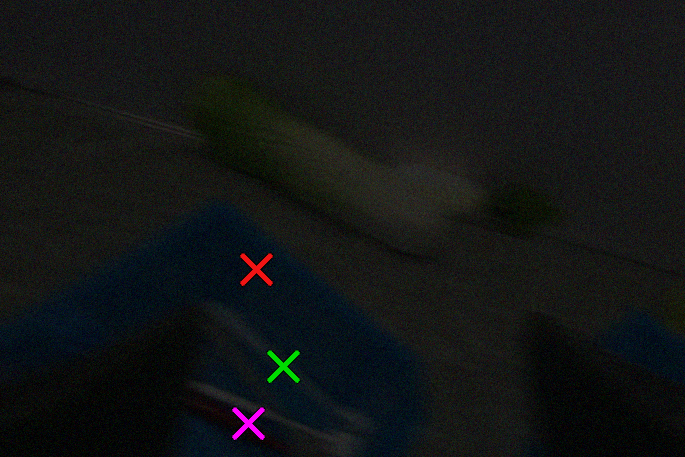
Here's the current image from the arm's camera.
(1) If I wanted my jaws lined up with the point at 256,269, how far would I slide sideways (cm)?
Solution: Left 10.1 cm
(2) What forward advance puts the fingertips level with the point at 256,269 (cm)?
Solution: 20.3 cm
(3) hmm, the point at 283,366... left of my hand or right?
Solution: Left
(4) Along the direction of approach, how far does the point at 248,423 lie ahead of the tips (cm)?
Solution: 10.2 cm
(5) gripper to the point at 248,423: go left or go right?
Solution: Left
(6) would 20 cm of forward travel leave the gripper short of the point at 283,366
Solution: No
